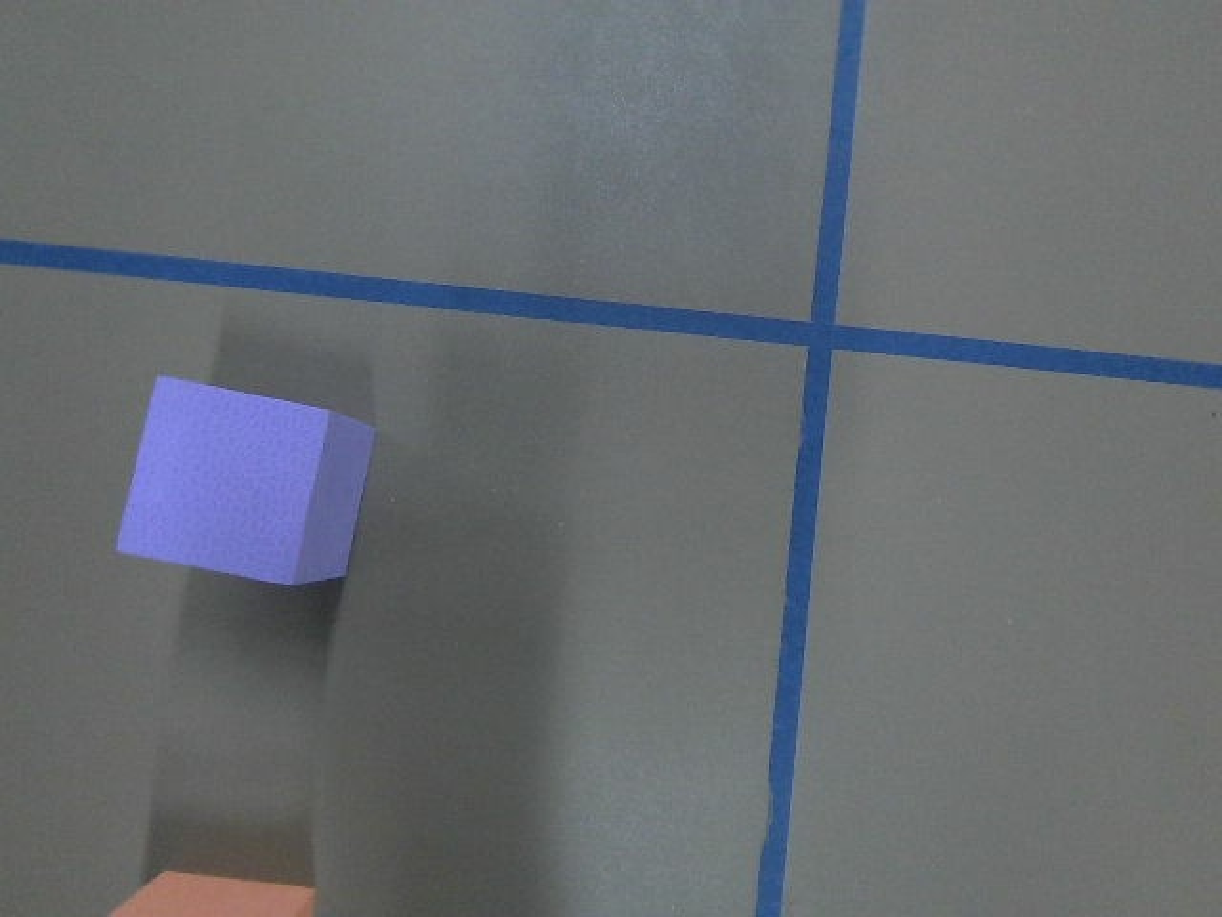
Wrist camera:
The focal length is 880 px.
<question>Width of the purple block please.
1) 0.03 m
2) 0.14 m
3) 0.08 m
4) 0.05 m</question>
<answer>3</answer>
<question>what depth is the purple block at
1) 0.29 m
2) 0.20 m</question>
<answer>1</answer>
